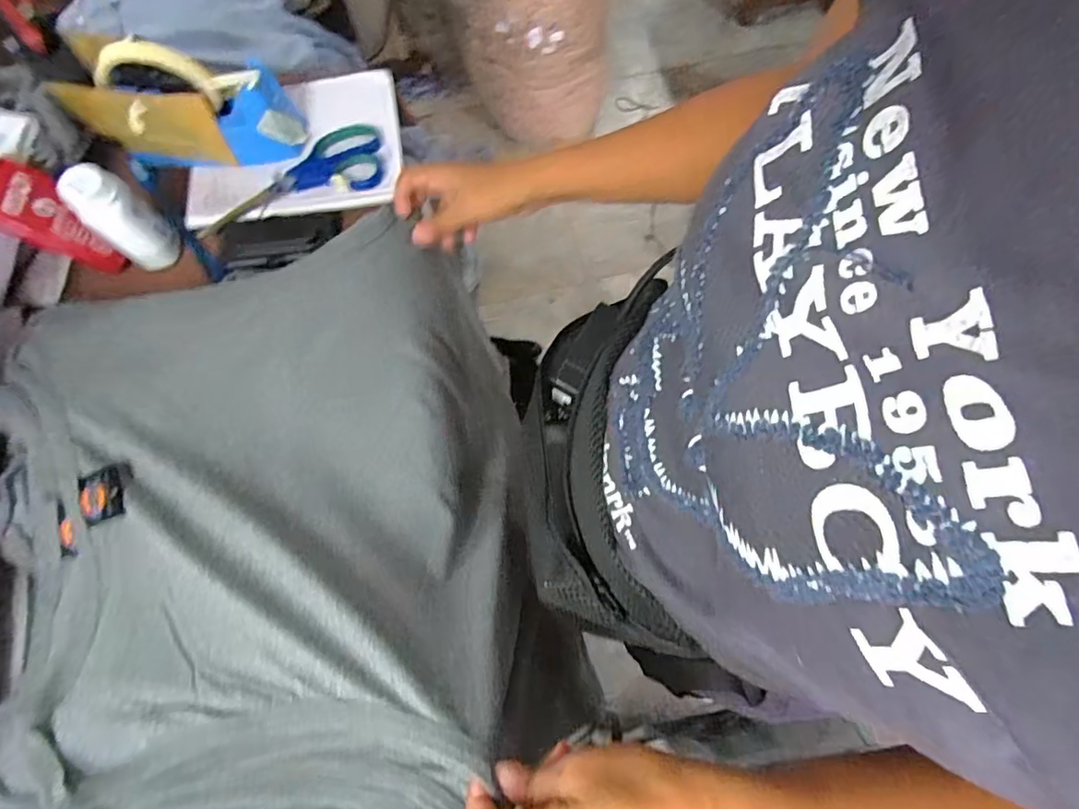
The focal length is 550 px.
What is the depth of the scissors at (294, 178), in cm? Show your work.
Opposite edges: (201, 231), (381, 176)
Real size across the view ~ 18.3 cm
Size in pixels = sqrt((381 - 201)**2 + (231 - 176)**2) = 188 px
Depth = focal length * real size / size in pixels = 550 * 18.3 / 188 = 53.5 cm
